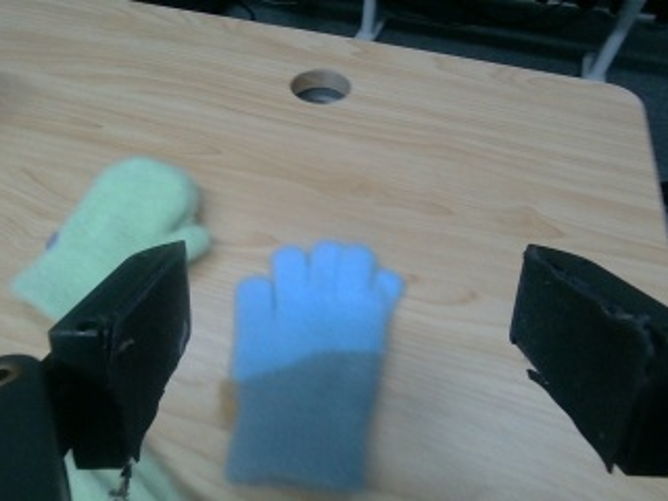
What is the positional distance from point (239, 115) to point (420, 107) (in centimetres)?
14.0

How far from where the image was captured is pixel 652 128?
132.2 cm

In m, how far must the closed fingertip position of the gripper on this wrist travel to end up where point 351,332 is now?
0.113

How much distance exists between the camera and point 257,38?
1.355ft

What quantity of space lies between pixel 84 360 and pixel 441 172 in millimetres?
280

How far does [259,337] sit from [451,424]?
3.85 inches

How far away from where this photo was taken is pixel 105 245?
236mm

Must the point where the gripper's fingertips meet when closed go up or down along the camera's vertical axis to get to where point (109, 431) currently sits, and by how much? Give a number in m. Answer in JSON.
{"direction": "down", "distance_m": 0.019}

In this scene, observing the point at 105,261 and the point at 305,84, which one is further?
the point at 305,84

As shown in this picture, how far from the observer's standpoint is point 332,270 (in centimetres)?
24.6

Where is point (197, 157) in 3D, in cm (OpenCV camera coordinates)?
(-9.5, -6.5, 31.0)

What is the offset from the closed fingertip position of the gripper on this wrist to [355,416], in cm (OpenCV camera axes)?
(0.7, 6.3, 8.2)

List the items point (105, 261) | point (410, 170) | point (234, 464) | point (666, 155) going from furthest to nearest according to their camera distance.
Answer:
point (666, 155) → point (410, 170) → point (105, 261) → point (234, 464)

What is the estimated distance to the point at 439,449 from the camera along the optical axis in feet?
0.659

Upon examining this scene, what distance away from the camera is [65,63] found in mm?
375

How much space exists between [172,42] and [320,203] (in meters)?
0.240

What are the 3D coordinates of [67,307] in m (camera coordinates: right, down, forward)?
(-0.129, 0.028, 0.212)

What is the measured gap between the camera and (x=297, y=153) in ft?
1.039

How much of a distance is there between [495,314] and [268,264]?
12.6cm

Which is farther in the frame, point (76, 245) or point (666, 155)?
point (666, 155)

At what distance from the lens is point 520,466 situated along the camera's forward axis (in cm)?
19.9

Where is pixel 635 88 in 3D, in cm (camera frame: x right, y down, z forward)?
(92.3, -49.7, 144.3)

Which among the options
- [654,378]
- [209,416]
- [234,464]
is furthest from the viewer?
[209,416]

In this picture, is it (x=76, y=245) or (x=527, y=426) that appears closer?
(x=527, y=426)

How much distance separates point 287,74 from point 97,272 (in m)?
0.236

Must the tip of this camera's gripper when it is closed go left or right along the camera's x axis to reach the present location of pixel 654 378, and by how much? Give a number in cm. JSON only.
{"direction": "right", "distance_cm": 4.4}

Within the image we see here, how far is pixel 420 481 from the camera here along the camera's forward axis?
0.193m
